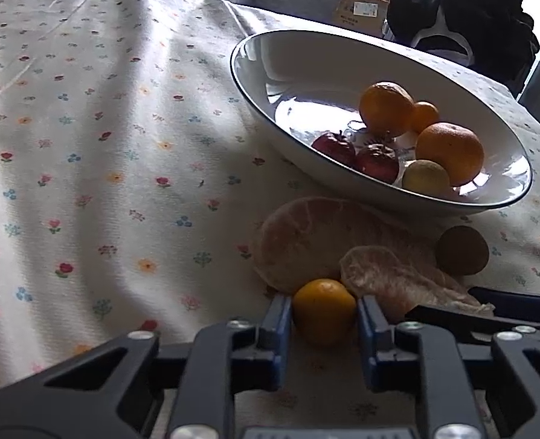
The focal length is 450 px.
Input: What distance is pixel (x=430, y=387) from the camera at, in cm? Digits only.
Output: 7.3
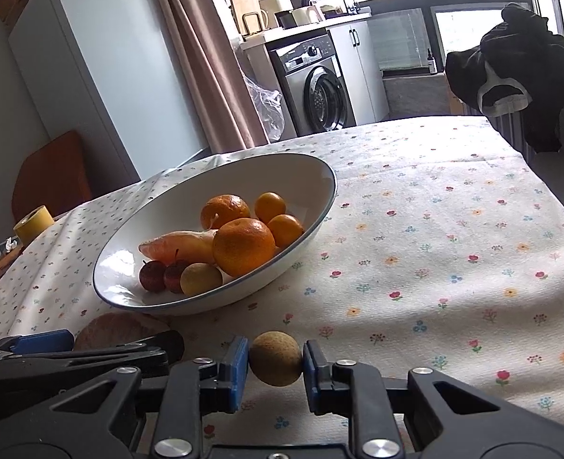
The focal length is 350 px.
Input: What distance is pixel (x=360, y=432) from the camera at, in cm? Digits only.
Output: 5.9
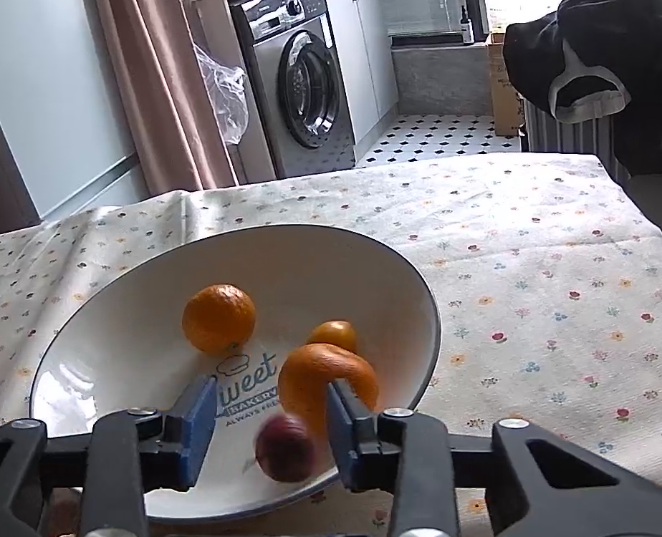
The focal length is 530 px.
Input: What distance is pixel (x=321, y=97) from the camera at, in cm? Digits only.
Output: 193.0
